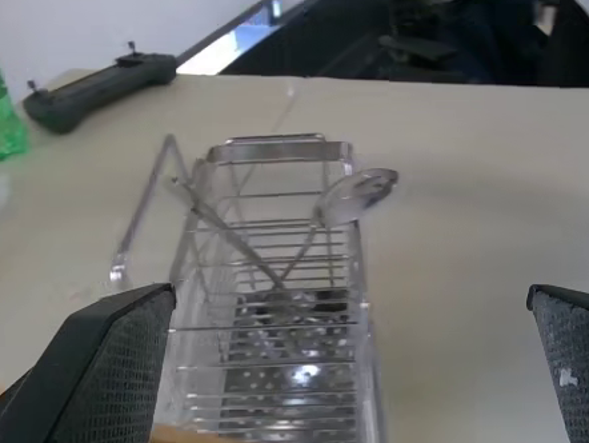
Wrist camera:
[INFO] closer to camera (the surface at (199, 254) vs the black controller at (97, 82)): surface at (199, 254)
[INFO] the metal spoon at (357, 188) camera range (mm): 242
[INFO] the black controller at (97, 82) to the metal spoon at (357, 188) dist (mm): 565
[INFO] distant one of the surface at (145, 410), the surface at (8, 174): surface at (8, 174)
